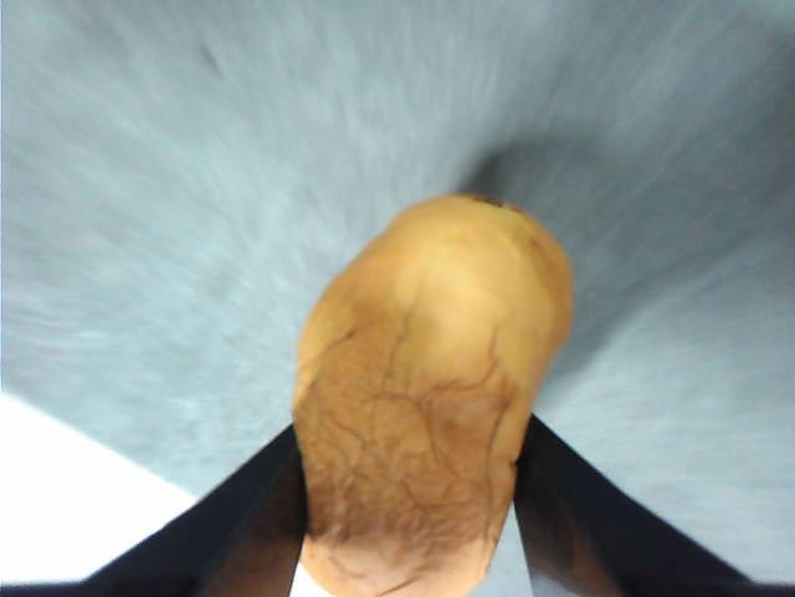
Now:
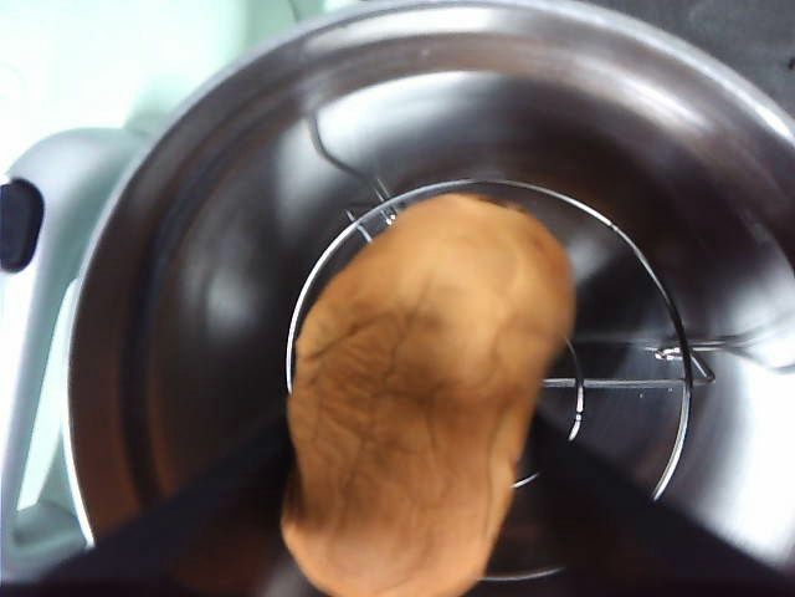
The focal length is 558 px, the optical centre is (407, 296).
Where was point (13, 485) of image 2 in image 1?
out of view
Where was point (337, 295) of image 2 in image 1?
moved
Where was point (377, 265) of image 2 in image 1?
moved
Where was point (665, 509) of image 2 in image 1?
on the gripper
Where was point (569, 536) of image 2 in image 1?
on the gripper
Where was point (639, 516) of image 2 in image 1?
on the gripper
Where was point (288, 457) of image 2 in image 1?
on the gripper
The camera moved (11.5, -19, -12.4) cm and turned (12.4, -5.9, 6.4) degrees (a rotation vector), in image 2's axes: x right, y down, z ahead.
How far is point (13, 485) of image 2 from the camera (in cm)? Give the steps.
Match in image 1: out of view, so can't triangulate
Estimated depth ≈ 16.5 cm
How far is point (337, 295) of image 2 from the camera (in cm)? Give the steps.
Match in image 1: it moved, so can't triangulate
Estimated depth ≈ 10.4 cm
